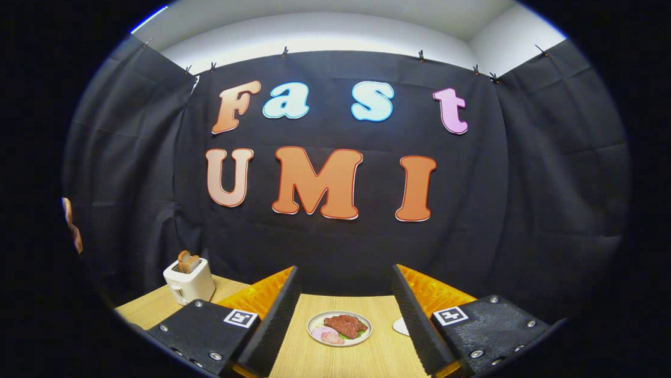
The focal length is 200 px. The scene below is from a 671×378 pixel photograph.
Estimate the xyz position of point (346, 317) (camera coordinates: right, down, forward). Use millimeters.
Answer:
(29, 492, 527)

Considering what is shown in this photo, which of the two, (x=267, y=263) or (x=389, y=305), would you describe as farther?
(x=267, y=263)

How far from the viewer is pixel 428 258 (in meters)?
0.777

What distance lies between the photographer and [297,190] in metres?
0.811

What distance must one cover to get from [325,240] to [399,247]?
0.320m

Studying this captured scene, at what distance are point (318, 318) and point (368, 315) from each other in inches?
7.35

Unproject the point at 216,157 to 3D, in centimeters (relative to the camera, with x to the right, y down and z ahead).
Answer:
(-59.5, -17.9, 84.6)

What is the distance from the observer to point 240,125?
833 millimetres

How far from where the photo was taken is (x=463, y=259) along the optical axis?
73.8 cm

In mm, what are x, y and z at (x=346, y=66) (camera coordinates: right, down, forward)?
(43, -679, 778)

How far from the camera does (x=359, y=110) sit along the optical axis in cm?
77.4

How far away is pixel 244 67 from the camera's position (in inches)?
32.75

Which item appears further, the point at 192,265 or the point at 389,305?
the point at 389,305

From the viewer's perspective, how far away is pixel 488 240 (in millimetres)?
708

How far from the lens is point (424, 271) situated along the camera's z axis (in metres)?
0.787

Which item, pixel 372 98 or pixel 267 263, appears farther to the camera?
pixel 267 263

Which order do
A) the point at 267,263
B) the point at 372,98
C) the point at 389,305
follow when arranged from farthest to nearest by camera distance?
the point at 267,263 > the point at 372,98 > the point at 389,305

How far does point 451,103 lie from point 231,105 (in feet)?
3.589

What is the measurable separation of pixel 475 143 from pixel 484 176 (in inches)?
7.07

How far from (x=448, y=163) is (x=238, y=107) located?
3.433ft

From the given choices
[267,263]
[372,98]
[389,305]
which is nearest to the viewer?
[389,305]

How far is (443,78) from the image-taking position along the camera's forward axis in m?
0.724

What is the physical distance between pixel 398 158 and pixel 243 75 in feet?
3.199
